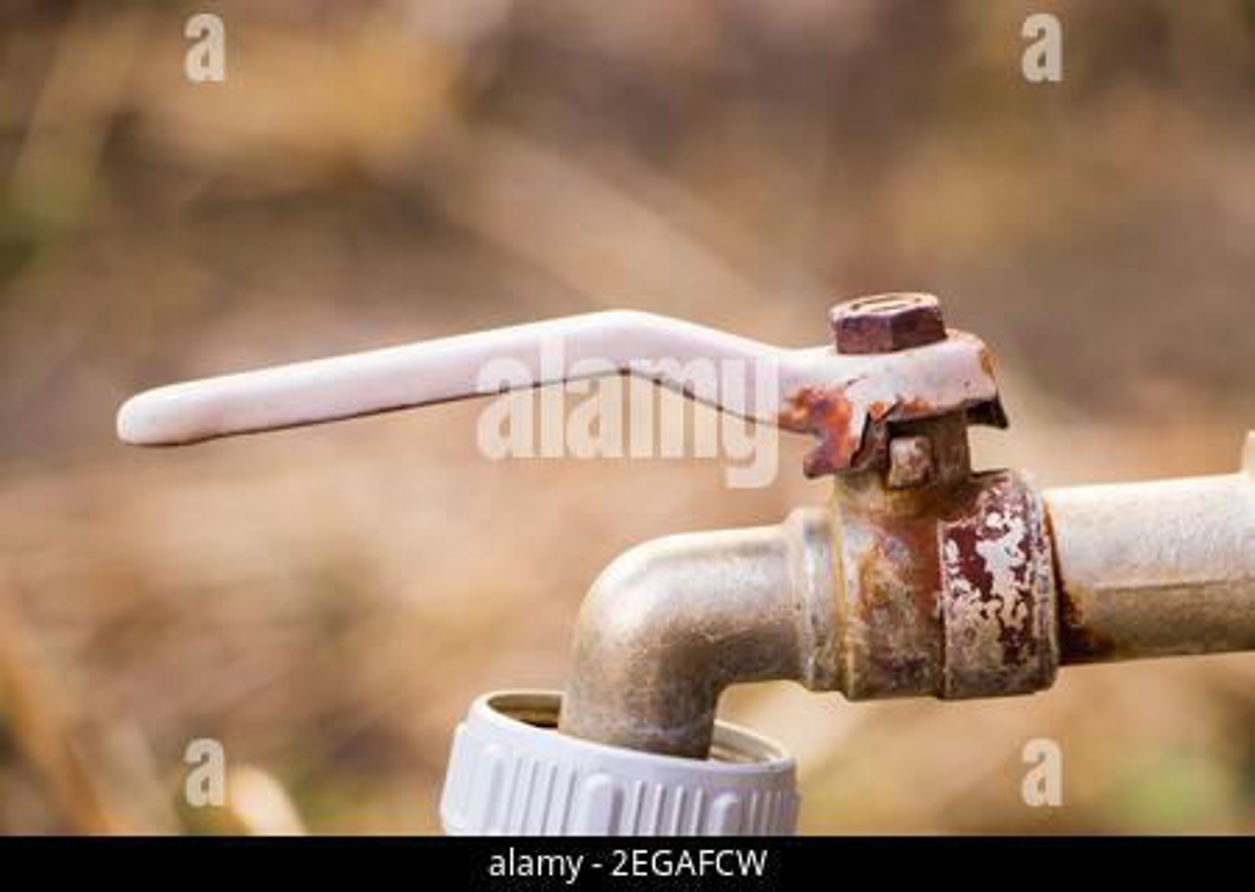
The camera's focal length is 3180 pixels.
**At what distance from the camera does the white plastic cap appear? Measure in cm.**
roughly 37.4 cm

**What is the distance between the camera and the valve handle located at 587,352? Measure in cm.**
roughly 37.5 cm

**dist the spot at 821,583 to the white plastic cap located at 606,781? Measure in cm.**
roughly 3.5 cm

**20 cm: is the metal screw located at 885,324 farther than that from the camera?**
yes

